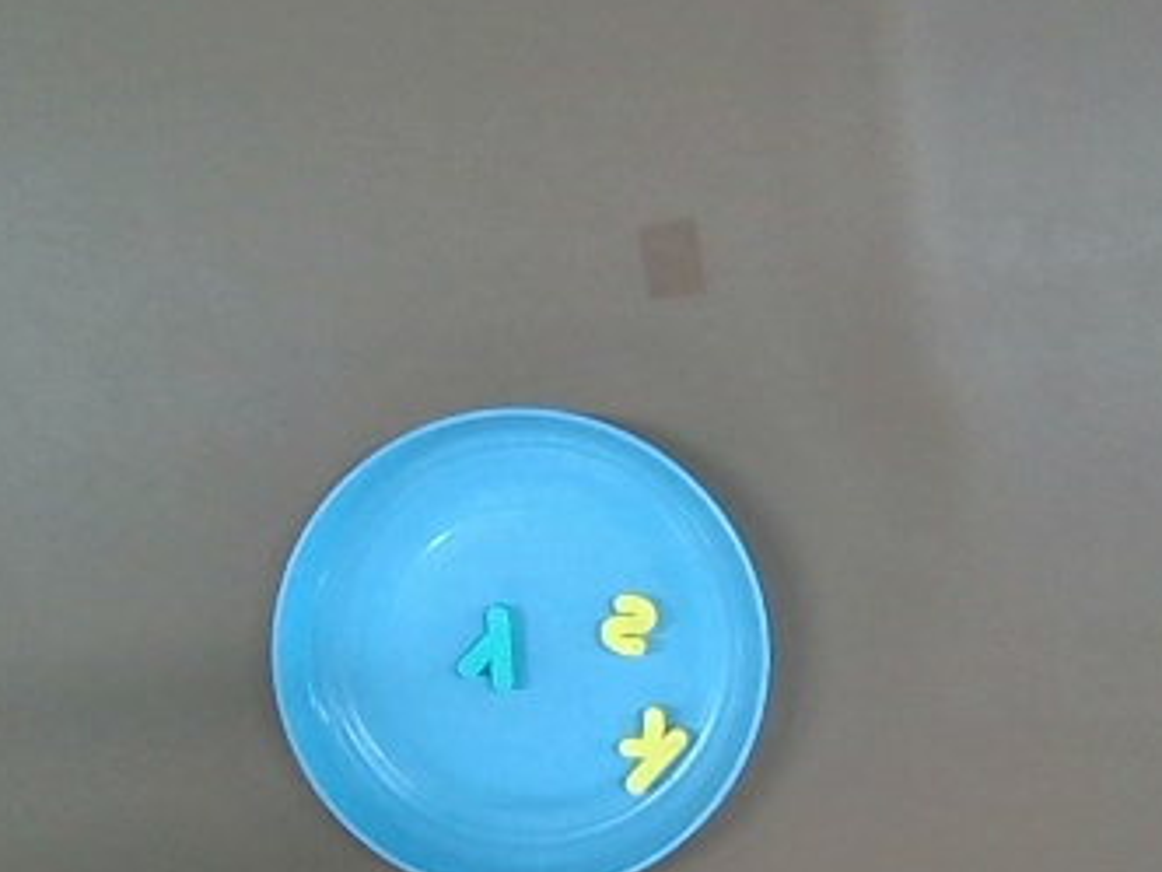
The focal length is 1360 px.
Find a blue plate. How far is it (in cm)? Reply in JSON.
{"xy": [470, 688], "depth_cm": 55.9}
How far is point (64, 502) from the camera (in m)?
0.56
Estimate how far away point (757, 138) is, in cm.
54.8
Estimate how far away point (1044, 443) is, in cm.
55.9
